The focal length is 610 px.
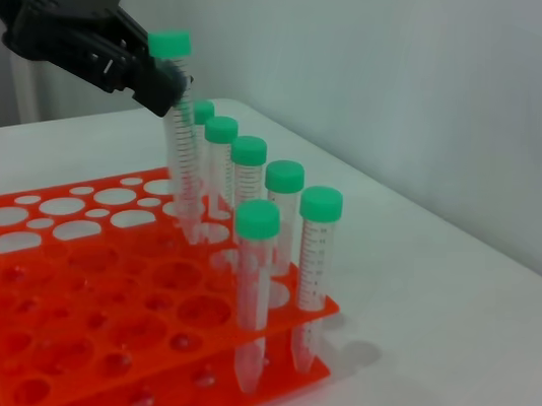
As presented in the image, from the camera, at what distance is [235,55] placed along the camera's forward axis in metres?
0.806

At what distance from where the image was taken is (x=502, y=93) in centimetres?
51.1

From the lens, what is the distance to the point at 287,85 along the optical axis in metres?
0.736

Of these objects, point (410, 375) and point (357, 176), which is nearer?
point (410, 375)

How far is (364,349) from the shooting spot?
0.417 metres

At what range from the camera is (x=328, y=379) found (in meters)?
0.390

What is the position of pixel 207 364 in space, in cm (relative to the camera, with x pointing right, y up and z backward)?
(-3.9, -9.9, -37.7)

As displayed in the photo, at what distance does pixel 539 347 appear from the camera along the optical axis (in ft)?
1.423

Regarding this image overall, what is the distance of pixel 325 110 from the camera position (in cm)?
69.2

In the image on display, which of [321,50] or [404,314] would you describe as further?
[321,50]

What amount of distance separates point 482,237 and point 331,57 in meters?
0.246

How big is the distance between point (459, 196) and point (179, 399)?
13.16 inches

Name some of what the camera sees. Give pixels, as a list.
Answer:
- tube (182, 152)

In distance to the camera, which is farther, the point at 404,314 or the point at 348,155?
the point at 348,155

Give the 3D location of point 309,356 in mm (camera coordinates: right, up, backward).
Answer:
(23, -95, -379)

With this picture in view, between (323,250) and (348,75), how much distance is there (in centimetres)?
36.3

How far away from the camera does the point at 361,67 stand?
63.0 cm

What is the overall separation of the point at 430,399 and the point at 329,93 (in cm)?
38.4
